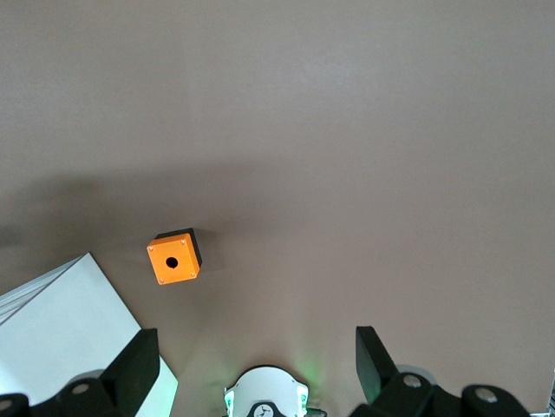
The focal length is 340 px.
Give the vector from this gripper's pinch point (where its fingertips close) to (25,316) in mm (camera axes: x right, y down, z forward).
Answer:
(-338, 87, 292)

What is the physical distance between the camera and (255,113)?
58.9 centimetres

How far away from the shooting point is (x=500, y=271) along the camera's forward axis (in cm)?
69.8

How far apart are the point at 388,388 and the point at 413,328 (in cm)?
71.1

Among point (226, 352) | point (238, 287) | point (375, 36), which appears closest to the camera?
point (375, 36)

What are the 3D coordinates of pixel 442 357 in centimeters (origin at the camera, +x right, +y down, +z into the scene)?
(37.2, 33.6, 75.8)

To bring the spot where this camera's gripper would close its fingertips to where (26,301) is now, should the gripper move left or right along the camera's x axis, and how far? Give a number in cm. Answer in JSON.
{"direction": "left", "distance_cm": 35.0}

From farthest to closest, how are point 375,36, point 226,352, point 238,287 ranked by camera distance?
point 226,352, point 238,287, point 375,36

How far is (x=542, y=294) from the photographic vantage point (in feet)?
2.354

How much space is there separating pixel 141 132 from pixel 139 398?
1.784ft

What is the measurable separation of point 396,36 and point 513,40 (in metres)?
0.203

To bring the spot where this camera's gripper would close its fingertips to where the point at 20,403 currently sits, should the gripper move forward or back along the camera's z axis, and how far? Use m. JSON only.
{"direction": "back", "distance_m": 0.067}

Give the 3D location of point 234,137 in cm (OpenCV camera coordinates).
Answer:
(-8.0, -12.9, 60.0)

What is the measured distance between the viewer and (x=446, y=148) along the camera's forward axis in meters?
0.619

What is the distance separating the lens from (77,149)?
1.955 ft

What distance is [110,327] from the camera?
612 mm

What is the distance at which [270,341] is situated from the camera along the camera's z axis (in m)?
0.730

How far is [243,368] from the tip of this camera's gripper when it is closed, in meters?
0.660

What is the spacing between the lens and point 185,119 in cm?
58.8

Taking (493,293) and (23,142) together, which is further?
(493,293)

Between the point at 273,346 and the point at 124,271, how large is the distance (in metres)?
0.351

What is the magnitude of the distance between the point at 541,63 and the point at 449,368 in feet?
2.140

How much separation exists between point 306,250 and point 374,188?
0.178 m

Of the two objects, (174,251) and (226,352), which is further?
(226,352)

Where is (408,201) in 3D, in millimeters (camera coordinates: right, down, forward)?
(250, -15, 647)

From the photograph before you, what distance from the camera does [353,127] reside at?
602mm

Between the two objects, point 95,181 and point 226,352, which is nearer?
point 95,181
